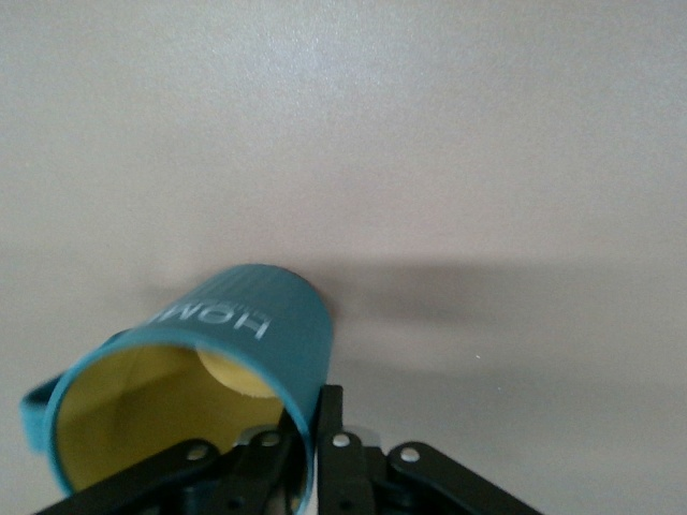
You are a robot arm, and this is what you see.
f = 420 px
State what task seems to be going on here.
The gripper seems to be grasping a mug by its rim to pick it up or move it.
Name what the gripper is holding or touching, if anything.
It has the rim of a blue mug with a yellow inside between its black jaws.
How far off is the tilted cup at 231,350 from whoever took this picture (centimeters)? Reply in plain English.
The camera is separated from the tilted cup at 231,350 by 11.6 centimetres.
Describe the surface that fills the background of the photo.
A plain, smooth, pale grey surface
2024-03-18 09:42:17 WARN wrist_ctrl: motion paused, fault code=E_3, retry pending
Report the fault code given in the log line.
E_3
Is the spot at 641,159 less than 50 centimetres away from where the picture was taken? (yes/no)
Yes.
